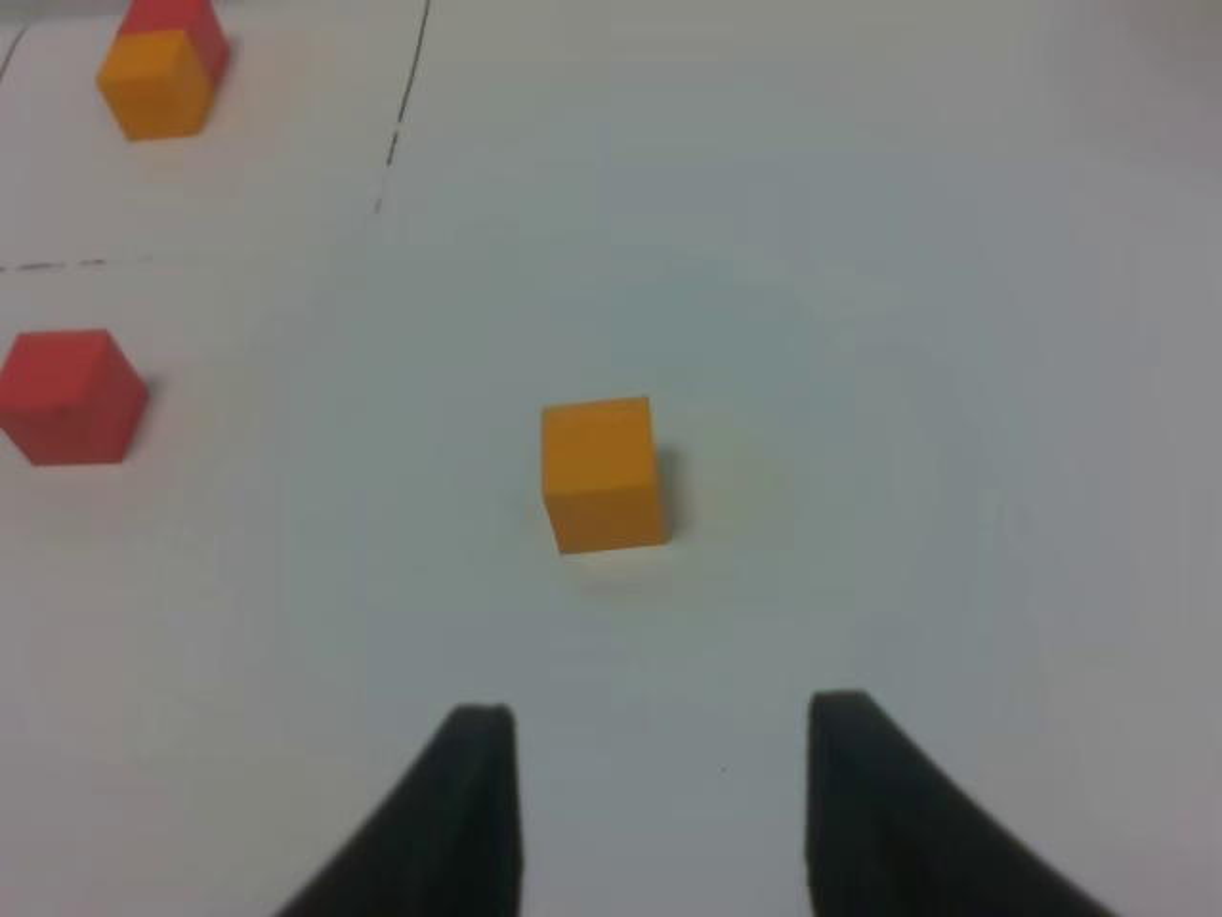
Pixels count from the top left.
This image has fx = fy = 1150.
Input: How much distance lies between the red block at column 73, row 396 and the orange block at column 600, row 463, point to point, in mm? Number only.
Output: 212
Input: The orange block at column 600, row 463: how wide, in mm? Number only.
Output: 40
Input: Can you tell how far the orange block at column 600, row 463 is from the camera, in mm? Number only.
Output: 394
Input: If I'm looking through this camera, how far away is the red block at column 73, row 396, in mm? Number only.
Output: 448
